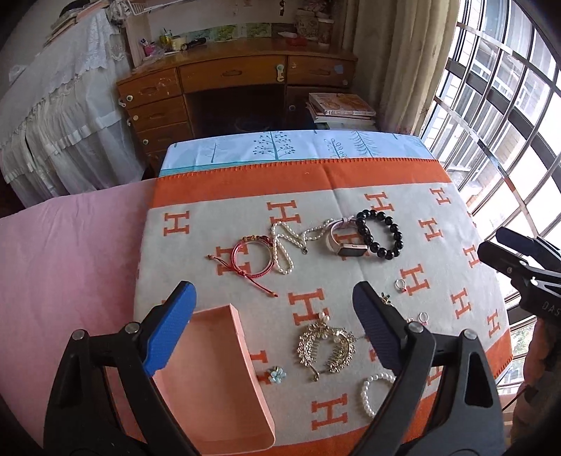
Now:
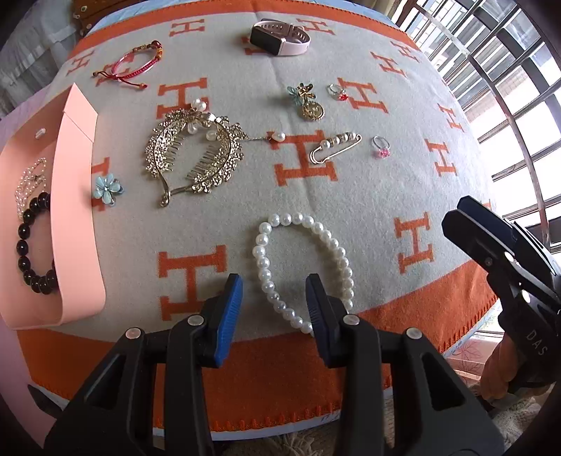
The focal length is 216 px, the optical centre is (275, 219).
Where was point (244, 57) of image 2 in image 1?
[341, 262]
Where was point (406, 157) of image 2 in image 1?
[437, 318]
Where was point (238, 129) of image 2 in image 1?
[352, 336]
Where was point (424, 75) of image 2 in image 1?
[454, 219]
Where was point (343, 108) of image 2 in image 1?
[404, 298]
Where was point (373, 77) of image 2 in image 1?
[421, 254]
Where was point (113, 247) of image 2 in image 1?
[280, 402]
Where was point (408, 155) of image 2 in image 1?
[439, 315]
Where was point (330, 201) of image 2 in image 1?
hidden
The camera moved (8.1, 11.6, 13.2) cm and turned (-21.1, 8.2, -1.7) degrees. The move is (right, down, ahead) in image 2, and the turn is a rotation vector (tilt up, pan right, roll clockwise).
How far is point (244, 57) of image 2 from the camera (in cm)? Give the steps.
In image 1: (341, 262)
Lens distortion: too large to triangulate
Depth by eye: about 16.9 cm
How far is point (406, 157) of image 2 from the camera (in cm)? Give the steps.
In image 1: (437, 318)
Lens distortion: too large to triangulate
Depth by eye: about 17.0 cm
